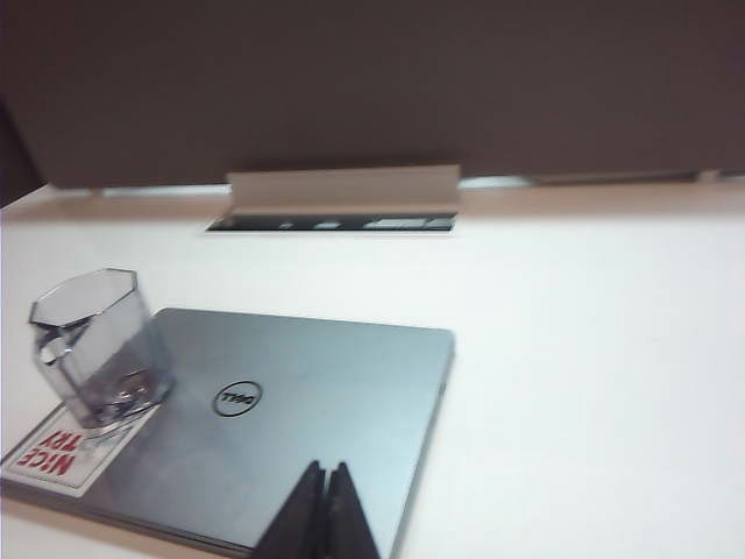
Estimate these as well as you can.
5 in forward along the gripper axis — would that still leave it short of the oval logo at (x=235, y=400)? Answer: Yes
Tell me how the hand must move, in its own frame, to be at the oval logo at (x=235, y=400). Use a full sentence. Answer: In the gripper's own frame, the offset from the fingertips to the oval logo at (x=235, y=400) is 4.5 in to the left, 9.2 in down and 10.1 in forward.
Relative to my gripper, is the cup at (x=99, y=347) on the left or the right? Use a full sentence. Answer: To reach the cup at (x=99, y=347), the hand has to go left.
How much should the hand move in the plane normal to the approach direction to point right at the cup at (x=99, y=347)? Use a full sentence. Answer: To center the cup at (x=99, y=347) on the tool axis, the gripper moves 7.9 in to the left and 6.5 in down.
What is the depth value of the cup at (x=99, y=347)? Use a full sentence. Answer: From the lens, the cup at (x=99, y=347) is about 15.4 in away.
